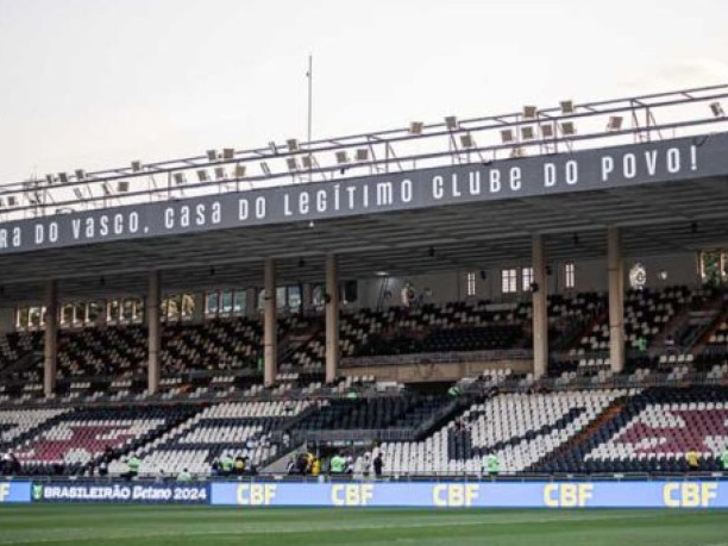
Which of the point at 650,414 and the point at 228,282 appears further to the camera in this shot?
the point at 228,282

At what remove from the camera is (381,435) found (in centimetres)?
5544

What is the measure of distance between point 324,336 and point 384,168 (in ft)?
62.9

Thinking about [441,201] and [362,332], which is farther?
[362,332]

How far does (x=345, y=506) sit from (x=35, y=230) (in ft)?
70.8

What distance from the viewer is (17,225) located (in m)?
60.0

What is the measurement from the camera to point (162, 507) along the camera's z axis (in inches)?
1774

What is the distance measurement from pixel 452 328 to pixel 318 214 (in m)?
15.5

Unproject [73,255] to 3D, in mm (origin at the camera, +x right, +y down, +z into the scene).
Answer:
(-11986, -735, 63835)

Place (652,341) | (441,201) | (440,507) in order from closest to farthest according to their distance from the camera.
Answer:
(440,507)
(441,201)
(652,341)

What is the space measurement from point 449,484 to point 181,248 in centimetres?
2250

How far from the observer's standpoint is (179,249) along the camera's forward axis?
6224 centimetres

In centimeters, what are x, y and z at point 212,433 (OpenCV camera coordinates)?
(-597, 632, 6096)

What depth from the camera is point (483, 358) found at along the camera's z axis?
207 feet

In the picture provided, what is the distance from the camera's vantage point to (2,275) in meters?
70.2

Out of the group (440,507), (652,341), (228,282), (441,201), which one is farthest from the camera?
(228,282)

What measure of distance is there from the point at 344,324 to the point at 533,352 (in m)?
12.7

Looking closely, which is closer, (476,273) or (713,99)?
(713,99)

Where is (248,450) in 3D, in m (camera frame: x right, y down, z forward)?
(-4.34, 6.62, 57.90)

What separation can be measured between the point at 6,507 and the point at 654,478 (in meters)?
19.1

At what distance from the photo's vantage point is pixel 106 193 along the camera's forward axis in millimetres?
58555

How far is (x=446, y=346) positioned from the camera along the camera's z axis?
213 ft

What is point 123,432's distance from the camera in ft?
209
